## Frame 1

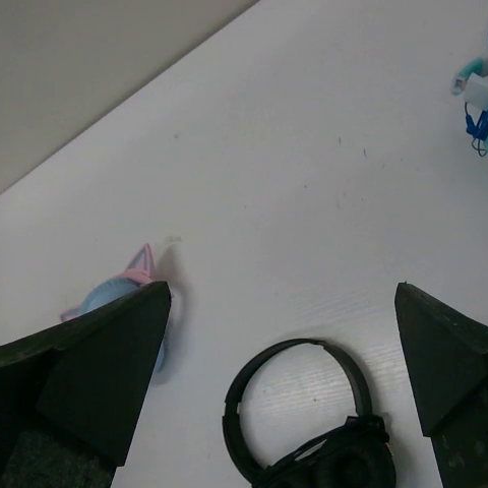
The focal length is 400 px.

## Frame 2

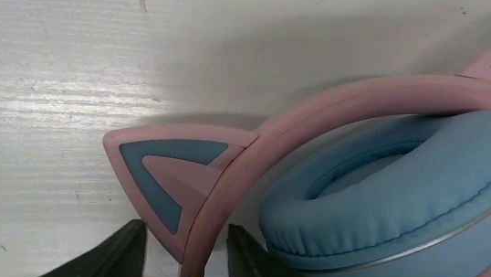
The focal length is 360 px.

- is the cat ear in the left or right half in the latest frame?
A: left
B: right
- A: left
